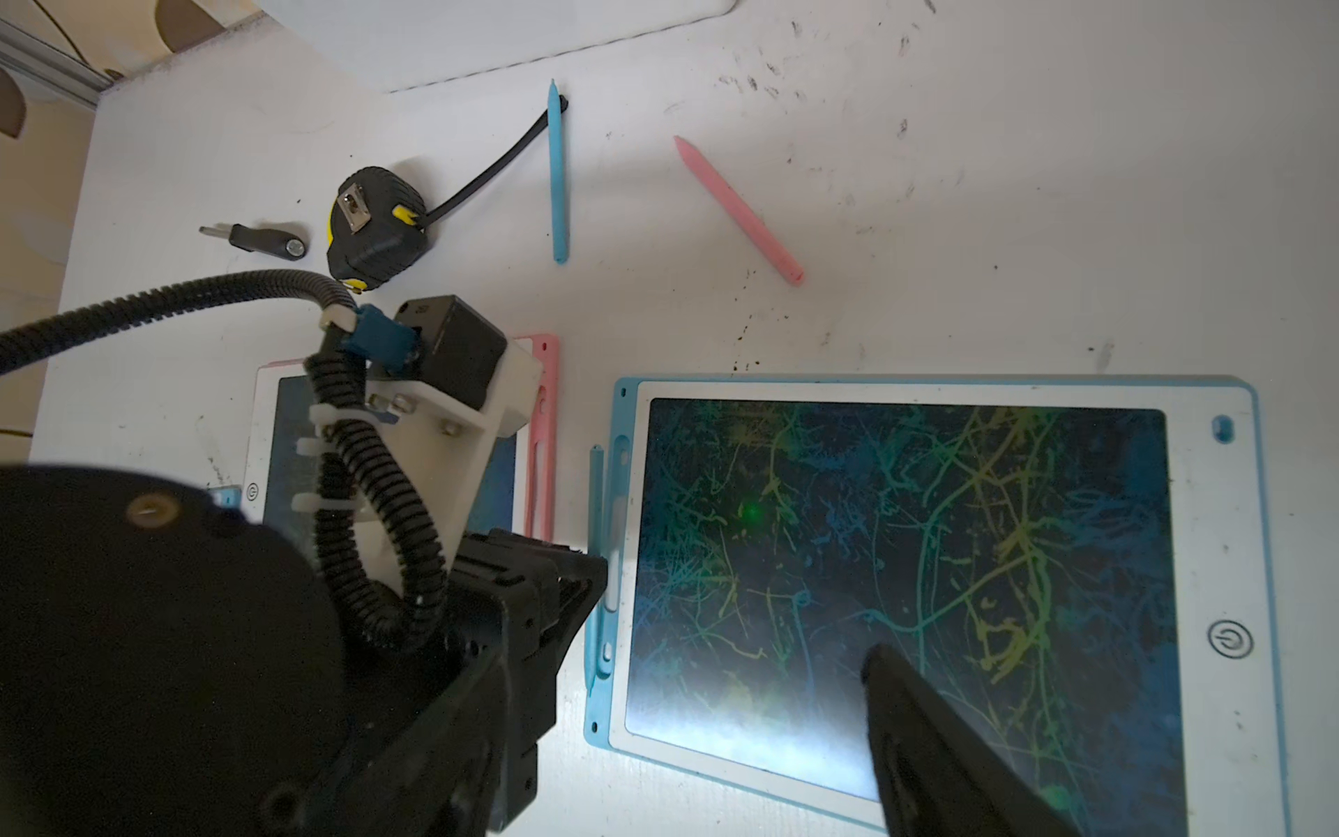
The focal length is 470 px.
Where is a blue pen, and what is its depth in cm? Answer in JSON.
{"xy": [555, 106], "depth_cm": 31.2}
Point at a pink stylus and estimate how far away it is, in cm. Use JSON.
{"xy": [694, 161], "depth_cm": 28.0}
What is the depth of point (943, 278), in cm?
22.7
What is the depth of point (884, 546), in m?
0.216
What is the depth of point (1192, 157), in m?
0.202
